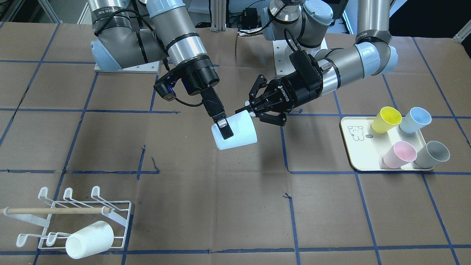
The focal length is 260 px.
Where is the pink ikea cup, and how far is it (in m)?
(402, 153), 0.880 m
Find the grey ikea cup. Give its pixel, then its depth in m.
(431, 155), 0.855 m
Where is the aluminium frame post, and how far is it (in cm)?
(218, 7), 108.5 cm
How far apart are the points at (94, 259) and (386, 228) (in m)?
0.86
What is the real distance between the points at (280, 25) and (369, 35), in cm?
34.6
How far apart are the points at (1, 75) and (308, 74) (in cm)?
119.3
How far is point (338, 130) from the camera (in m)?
0.96
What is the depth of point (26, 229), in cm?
74.2
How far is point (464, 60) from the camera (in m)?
1.17
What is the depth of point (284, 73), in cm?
107.8
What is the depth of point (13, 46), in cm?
109.4
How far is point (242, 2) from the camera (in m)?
2.37
